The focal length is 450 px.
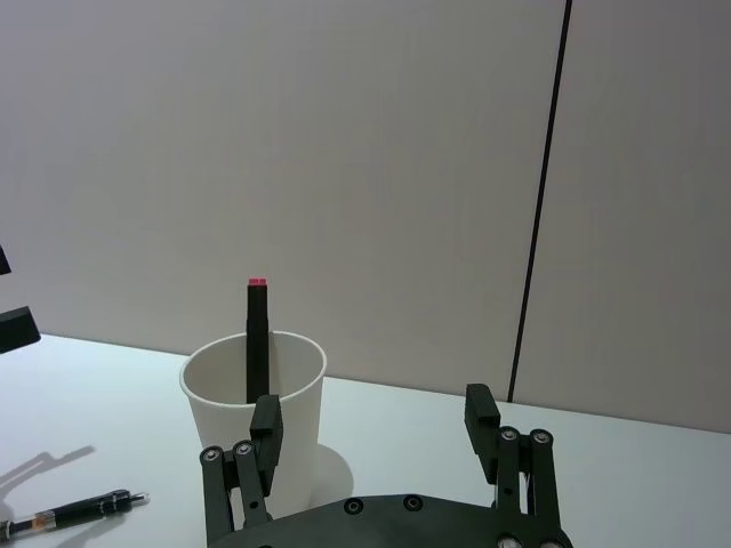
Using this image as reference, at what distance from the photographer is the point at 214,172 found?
0.427 m

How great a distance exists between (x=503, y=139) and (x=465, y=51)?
0.240 ft

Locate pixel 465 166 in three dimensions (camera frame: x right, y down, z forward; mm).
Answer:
(84, -89, 370)

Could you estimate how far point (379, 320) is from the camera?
434mm

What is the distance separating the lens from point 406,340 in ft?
1.424

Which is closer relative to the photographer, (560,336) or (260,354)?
(260,354)

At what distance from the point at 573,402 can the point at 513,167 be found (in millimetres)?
224

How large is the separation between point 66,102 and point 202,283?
0.721 ft

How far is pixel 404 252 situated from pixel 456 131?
112mm

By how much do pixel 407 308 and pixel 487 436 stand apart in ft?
0.907

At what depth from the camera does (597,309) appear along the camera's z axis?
1.248 ft

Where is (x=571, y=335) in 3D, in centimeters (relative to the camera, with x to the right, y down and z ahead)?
(18.3, 5.3, 39.3)

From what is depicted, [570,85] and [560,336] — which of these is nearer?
[570,85]

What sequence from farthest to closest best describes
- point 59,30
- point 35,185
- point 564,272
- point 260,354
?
point 35,185 > point 59,30 > point 564,272 > point 260,354

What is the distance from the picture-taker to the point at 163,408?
0.418m

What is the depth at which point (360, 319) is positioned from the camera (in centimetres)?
43.9

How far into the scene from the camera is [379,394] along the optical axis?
44.0cm

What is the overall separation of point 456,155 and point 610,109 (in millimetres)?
117

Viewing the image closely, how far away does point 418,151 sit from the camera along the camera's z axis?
1.231 feet

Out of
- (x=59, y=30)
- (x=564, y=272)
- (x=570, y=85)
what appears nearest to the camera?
(x=570, y=85)

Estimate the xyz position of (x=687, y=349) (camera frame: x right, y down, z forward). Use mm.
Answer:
(271, 63, 373)

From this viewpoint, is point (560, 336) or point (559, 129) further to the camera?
point (560, 336)

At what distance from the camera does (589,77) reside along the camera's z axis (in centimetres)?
32.9
